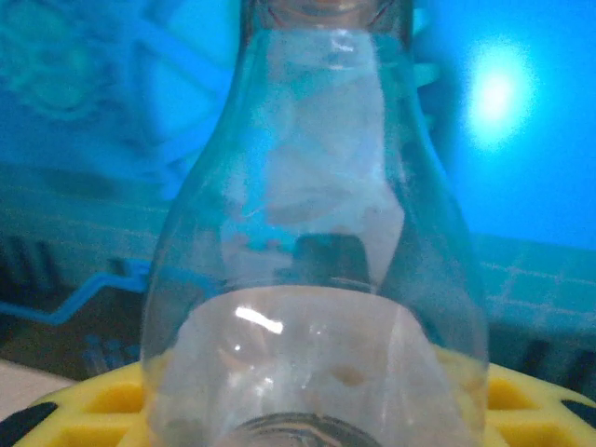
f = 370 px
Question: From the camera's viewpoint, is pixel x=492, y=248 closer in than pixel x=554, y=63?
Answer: no

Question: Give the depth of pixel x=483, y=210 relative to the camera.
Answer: 0.303 metres

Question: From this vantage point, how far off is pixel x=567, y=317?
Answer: 0.330 metres

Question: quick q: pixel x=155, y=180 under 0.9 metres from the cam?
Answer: yes

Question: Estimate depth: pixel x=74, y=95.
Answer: 0.348 metres

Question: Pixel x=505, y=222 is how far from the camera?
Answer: 0.303 metres

